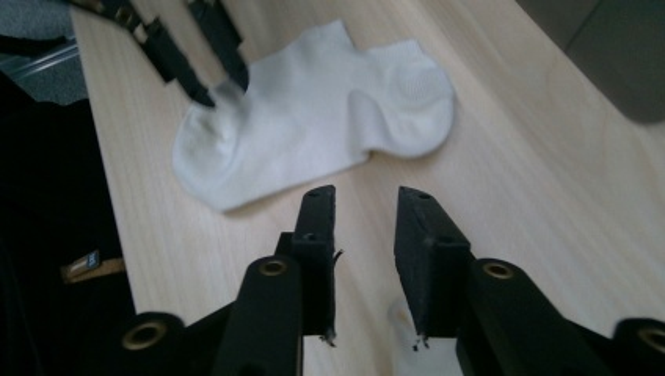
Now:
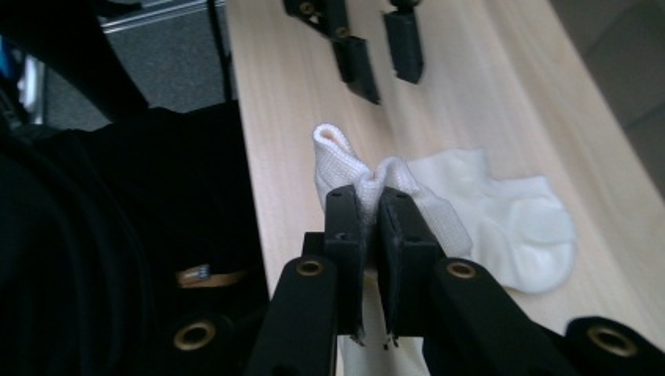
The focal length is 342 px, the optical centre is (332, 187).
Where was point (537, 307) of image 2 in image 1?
[426, 176]
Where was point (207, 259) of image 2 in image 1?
[94, 243]
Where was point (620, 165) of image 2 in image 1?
[489, 8]
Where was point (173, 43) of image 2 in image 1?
hidden
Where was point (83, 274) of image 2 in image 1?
out of view
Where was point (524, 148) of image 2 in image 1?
[386, 15]
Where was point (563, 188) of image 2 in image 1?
[434, 45]
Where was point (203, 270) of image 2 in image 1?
[91, 257]
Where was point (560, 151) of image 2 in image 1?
[424, 9]
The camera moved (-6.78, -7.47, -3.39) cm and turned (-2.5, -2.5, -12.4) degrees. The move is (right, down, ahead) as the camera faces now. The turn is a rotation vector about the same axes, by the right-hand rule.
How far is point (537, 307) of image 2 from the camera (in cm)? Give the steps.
Match in image 1: (426, 176)
Lens distortion: small
Without the rotation = (426, 176) rotated by (2.5, 2.5, 12.4) degrees = (444, 183)
Disparity in y = 183 − 307 = -124 px
Pixels from centre = 183 − 187 = -4 px
Depth = (focal length × move down − pixels from centre × move ahead) ÷ disparity = (342 × (-7.47) − (-4) × (-3.39)) ÷ (-124) = (-2554.74 − 13.56) ÷ (-124) = -2568.3 ÷ (-124) = 20.7 cm
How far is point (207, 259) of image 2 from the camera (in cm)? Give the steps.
Match in image 1: (94, 243)
Lens distortion: small
Without the rotation = (94, 243) rotated by (2.5, 2.5, 12.4) degrees = (111, 177)
Disparity in x = 111 − 207 = -96 px
Pixels from centre = 111 − 332 = -221 px
Depth = (focal length × move right − pixels from centre × move ahead) ÷ disparity = (342 × (-6.78) − (-221) × (-3.39)) ÷ (-96) = (-2318.76 − 749.19) ÷ (-96) = -3067.95 ÷ (-96) = 32.0 cm
